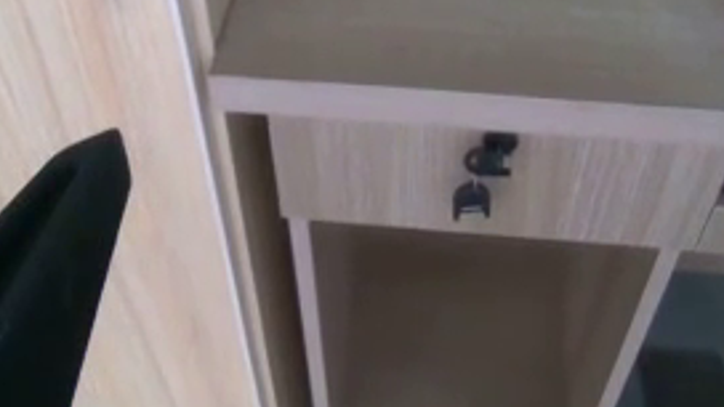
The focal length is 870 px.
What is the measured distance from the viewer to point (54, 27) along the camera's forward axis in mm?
494

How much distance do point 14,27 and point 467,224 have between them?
0.311m

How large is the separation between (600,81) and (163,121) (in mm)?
264

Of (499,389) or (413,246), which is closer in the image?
(499,389)

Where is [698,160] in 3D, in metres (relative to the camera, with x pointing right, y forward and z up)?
(0.210, 0.542, 0.026)

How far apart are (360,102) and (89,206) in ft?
1.314

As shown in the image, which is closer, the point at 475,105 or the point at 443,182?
the point at 475,105

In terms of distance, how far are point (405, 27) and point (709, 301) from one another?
82.6 cm

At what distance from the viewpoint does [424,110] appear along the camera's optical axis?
1.675ft

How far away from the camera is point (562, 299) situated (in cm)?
106.3

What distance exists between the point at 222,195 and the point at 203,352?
204mm

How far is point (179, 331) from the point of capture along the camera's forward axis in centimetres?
72.0

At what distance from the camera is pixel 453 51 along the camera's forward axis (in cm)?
52.3

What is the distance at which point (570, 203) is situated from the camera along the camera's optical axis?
0.583 m

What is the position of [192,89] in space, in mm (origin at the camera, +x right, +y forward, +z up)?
(-100, 519, 67)

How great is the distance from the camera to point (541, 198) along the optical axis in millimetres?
579

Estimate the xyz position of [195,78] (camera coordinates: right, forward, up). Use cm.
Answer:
(-9.8, 51.6, 7.3)

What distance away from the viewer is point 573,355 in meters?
0.954

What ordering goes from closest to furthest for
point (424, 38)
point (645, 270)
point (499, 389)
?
1. point (424, 38)
2. point (645, 270)
3. point (499, 389)

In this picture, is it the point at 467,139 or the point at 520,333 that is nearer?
the point at 467,139

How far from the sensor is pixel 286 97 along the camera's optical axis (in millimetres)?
514

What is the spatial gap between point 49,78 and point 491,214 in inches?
11.23

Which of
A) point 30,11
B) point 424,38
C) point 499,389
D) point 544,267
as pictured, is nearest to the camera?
point 30,11
